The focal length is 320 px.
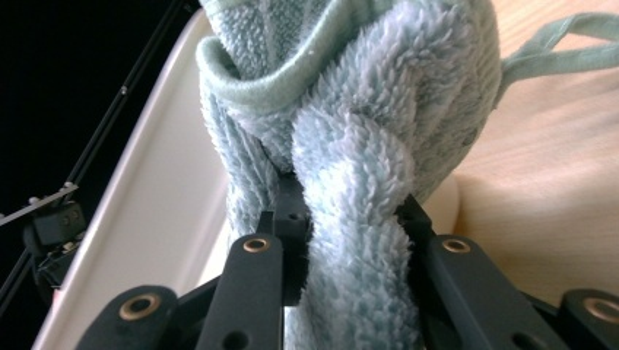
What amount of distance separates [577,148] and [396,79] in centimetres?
10.7

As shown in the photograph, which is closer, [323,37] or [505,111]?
[323,37]

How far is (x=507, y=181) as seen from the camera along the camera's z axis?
14.9 cm

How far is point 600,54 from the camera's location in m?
0.109

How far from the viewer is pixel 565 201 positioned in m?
0.124

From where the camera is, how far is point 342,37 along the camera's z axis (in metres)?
0.073

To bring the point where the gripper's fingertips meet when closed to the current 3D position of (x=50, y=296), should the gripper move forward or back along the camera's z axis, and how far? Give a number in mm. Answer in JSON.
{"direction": "forward", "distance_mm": 190}

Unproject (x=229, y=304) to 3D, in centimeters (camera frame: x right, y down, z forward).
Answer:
(-1.3, 2.2, 5.4)

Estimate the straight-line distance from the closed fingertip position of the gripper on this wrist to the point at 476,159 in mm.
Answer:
99

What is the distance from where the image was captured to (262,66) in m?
0.081

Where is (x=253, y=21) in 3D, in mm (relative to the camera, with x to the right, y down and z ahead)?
(-14, -38, 78)

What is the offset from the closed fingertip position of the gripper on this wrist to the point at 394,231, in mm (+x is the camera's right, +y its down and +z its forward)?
(10, 6, -44)

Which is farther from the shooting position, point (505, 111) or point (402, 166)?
point (505, 111)

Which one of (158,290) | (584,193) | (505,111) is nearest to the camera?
(158,290)

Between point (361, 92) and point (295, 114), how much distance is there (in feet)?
0.058

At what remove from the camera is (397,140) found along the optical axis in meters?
0.072

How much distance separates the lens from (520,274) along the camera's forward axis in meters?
0.128

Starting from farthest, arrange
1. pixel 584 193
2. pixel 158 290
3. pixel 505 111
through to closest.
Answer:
pixel 505 111, pixel 584 193, pixel 158 290

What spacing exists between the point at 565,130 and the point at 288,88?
0.419ft

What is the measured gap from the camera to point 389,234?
0.067m

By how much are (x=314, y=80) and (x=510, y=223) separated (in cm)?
11.7

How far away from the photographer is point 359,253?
66 mm

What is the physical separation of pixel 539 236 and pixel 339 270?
0.106m

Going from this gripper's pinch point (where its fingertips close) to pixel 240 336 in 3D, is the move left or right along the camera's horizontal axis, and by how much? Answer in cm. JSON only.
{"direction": "left", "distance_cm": 2.0}

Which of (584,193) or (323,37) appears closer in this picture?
(323,37)

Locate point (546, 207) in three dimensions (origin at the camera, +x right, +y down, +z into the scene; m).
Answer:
(0.098, 0.014, 0.129)

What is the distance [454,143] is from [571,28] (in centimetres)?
8.0
